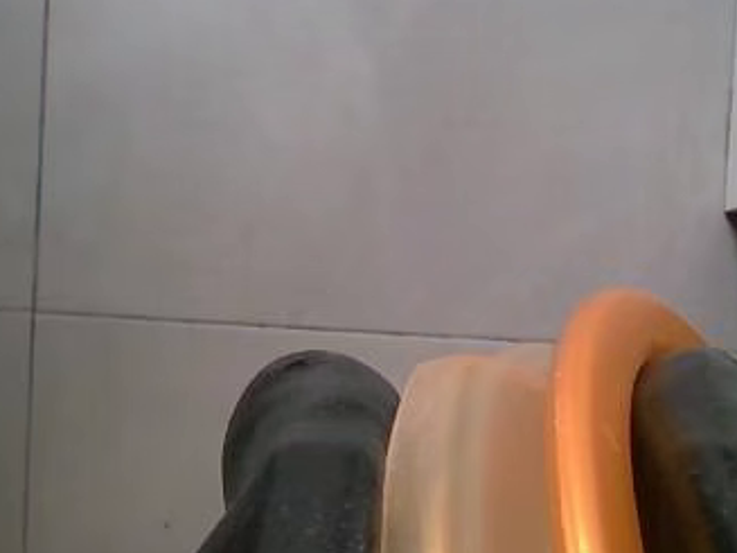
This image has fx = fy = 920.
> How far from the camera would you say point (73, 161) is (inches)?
approx. 26.3 in
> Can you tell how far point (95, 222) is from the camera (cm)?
approx. 66.6 cm
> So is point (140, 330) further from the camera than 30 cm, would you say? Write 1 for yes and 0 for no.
1
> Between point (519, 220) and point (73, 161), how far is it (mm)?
approx. 321 mm
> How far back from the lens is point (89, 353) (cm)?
approx. 66.0 cm
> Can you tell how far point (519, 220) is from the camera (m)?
approx. 0.668 m
